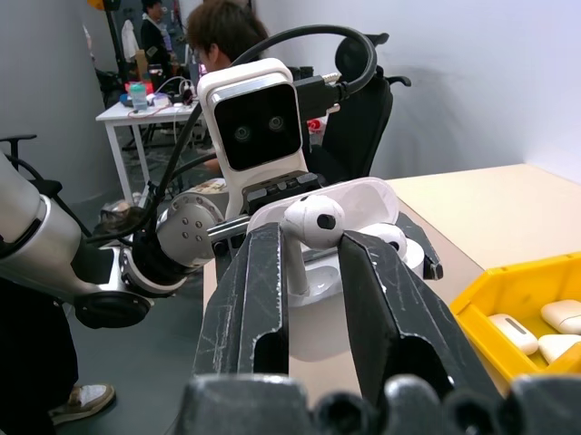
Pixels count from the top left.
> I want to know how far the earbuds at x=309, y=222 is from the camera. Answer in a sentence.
The earbuds at x=309, y=222 appears at a camera distance of 10.0 centimetres.
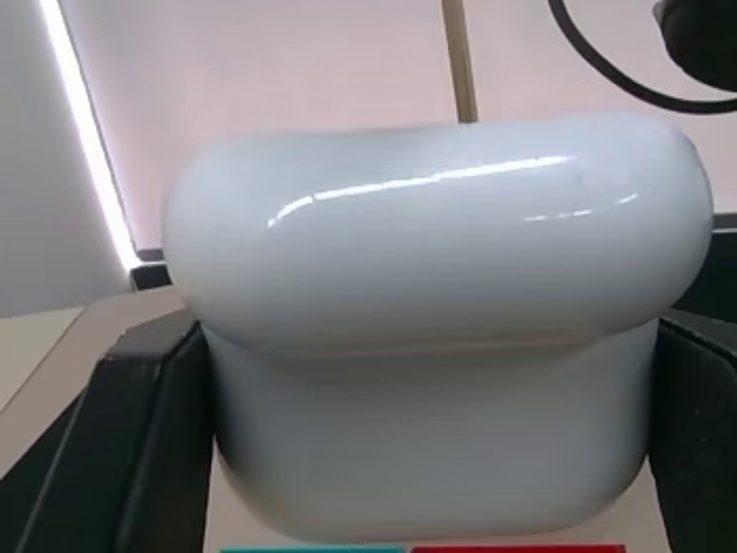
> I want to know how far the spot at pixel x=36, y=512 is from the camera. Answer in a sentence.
The spot at pixel x=36, y=512 appears at a camera distance of 6.4 centimetres.
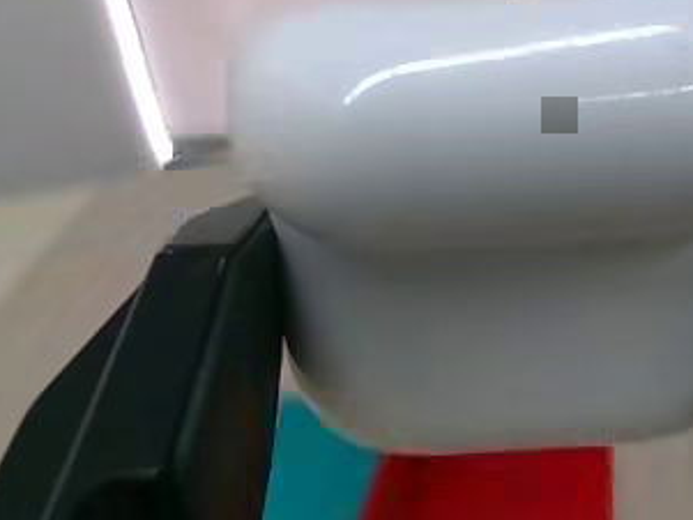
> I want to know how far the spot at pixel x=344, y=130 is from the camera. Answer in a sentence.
The spot at pixel x=344, y=130 appears at a camera distance of 7.5 centimetres.
